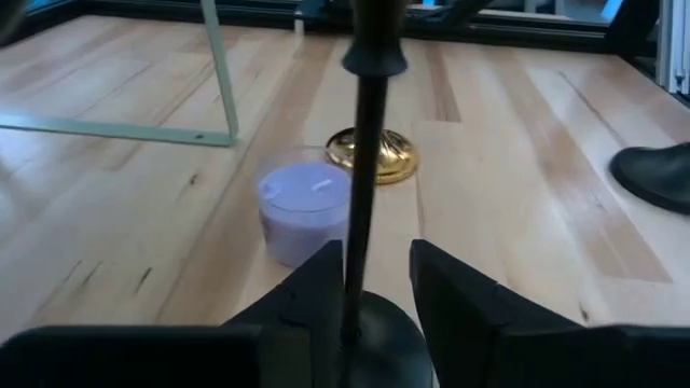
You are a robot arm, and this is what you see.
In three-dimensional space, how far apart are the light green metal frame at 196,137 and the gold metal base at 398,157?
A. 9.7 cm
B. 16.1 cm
B.
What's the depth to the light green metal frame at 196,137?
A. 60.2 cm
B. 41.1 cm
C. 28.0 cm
C.
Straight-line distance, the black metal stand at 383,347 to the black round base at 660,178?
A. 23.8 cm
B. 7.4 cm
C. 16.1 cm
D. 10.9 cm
A.
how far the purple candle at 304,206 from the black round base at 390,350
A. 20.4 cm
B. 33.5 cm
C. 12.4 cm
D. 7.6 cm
D.
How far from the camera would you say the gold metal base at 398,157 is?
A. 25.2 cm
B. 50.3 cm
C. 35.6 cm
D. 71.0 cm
A.
